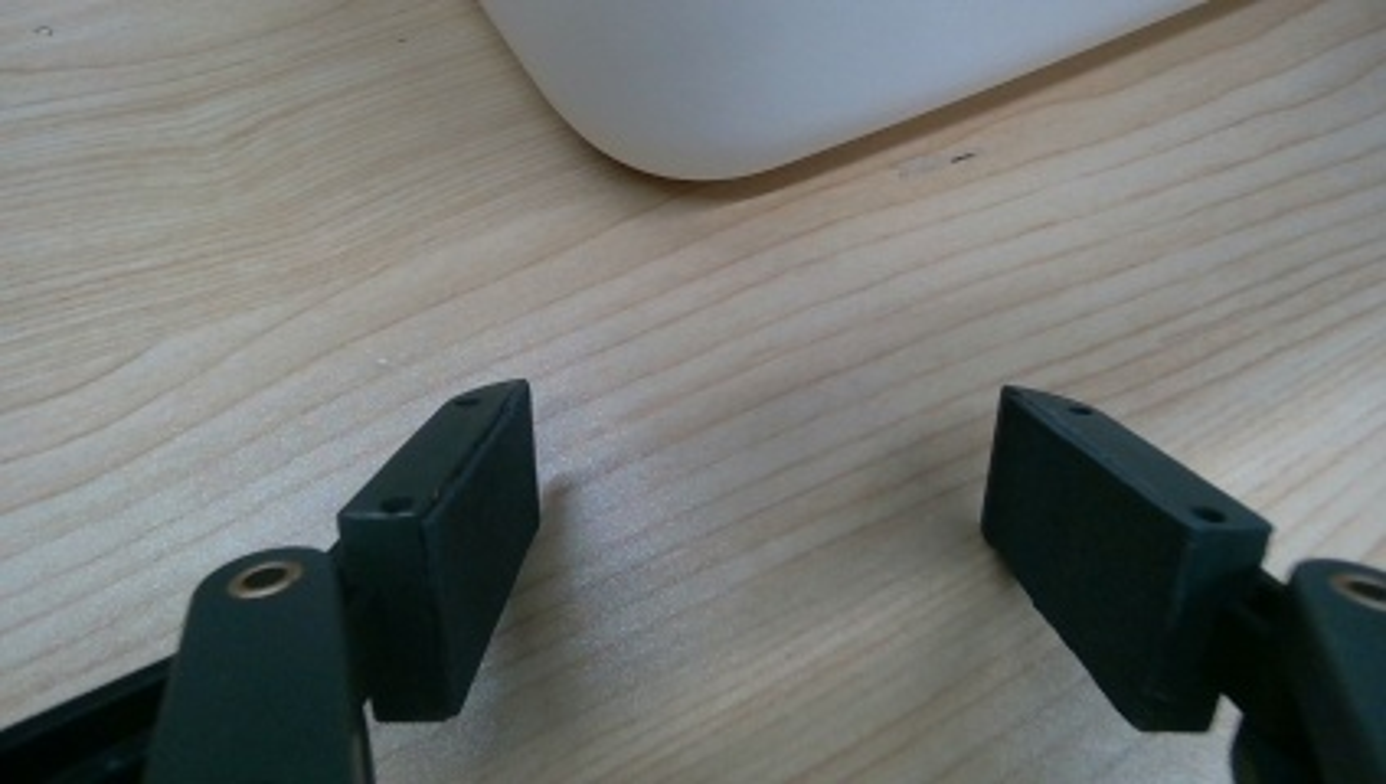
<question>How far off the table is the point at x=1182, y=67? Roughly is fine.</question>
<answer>0 cm</answer>
